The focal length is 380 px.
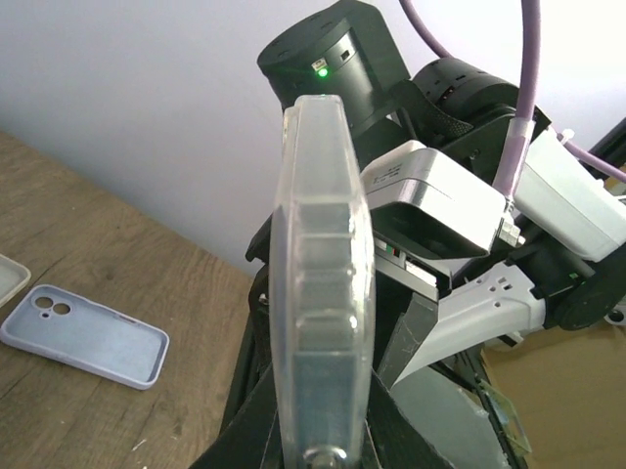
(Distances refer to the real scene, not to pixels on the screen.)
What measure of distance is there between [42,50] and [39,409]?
1.697 feet

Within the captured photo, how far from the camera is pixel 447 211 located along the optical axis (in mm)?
133

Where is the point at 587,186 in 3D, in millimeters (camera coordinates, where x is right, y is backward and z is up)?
(218, -306, 42)

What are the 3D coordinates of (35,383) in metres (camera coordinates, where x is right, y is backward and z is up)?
(-0.255, -0.343, -0.132)

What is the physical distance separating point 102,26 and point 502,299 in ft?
2.110

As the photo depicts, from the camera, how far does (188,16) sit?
543 mm

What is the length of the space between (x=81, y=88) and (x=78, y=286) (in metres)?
0.334

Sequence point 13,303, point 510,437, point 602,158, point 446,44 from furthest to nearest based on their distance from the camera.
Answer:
1. point 510,437
2. point 602,158
3. point 446,44
4. point 13,303

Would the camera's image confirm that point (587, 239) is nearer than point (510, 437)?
Yes

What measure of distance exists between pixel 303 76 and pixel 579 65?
0.571 meters

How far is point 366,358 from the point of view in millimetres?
53

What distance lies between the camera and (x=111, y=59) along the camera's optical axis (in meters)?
0.568

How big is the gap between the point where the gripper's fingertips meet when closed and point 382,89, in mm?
179

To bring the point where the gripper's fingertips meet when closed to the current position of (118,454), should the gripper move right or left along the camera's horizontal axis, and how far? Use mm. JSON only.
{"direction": "left", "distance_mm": 179}

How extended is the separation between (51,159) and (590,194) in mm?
691

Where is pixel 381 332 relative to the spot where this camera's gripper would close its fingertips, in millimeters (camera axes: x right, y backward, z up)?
(31, -92, -12)

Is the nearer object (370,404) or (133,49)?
(370,404)

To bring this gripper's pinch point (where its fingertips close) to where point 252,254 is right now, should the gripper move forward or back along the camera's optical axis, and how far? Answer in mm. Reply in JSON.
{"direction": "forward", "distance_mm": 121}

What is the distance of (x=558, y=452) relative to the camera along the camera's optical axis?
2463 mm

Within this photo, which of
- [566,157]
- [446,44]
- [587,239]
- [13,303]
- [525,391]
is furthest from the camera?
[525,391]

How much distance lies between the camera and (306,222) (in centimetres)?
5.3

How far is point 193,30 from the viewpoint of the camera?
1.810 feet

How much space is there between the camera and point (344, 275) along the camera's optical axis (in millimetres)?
50

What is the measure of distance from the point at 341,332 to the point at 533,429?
3.299 metres

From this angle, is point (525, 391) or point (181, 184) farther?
point (525, 391)

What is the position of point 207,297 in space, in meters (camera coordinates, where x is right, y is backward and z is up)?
(-0.162, -0.569, -0.089)

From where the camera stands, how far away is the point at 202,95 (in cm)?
59.1
